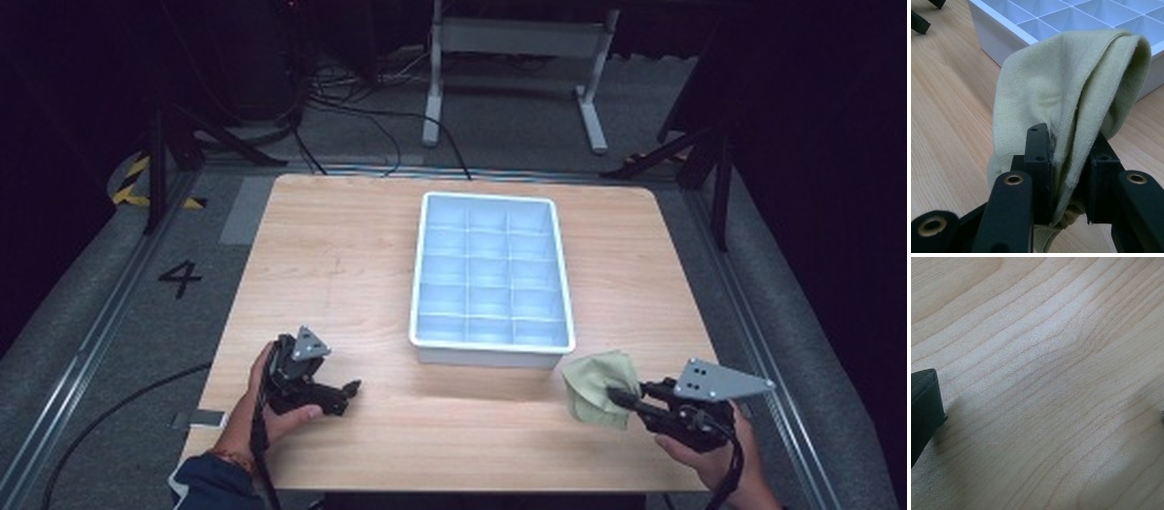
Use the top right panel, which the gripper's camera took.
**Which is the closer of the two, the point at (916, 130) or the point at (1001, 189)? Format: JSON**
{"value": "point at (1001, 189)"}

**distance from camera to the point at (953, 119) in inches? Format: JSON**
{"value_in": 9.9}

**The point at (1137, 25) and the point at (1125, 164): which one is nearer to the camera? Format: JSON**
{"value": "point at (1125, 164)"}

**hey which is further back, the point at (987, 102) or the point at (1141, 141)
Format: JSON**
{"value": "point at (987, 102)"}

**I need the actual distance from the point at (953, 119) to the point at (916, 130), not the on-screen one. Measure in inches. Format: JSON**
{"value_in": 1.5}

